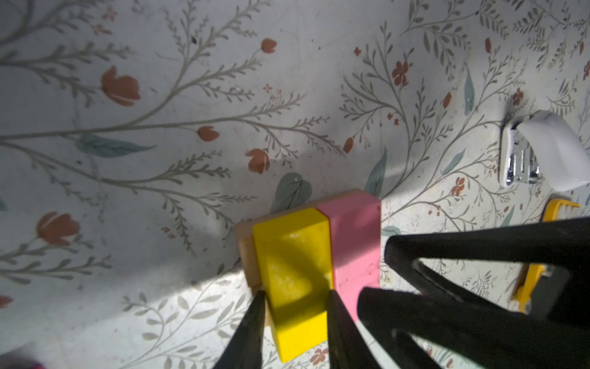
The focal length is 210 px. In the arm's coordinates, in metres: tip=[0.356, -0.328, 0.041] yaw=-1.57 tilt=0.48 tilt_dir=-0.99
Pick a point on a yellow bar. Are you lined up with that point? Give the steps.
Yellow bar: pixel (293, 255)
Going straight down, the gripper lands at: (293, 304)
Gap right in the image ≈ -0.002 m
Gap up in the image ≈ 0.026 m
Image right, in the arm's axes = (cos(yaw), sin(yaw)) = (cos(-1.57), sin(-1.57)) = (0.001, -1.000)
Image up, in the arm's axes = (-sin(yaw), cos(yaw)) = (1.000, 0.001)
Move = gap right · image right + gap up · image up = -0.002 · (0.001, -1.000) + 0.026 · (1.000, 0.001) = (0.026, 0.002) m
Goal = tip + move = (0.356, -0.328) + (0.026, 0.002) = (0.382, -0.326) m
Length of the move = √(0.026² + 0.002²) = 0.026 m
Lined up (within 0.02 m)? 0.026 ≥ 0.02, so no
